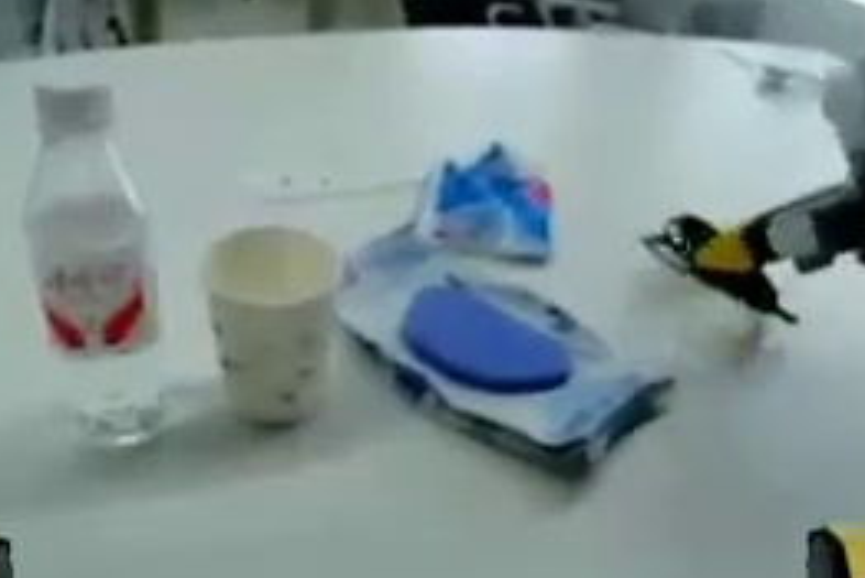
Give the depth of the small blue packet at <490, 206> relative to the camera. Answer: About 518 millimetres.
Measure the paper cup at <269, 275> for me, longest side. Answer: About 100 millimetres.
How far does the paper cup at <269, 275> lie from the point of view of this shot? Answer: About 339 millimetres.
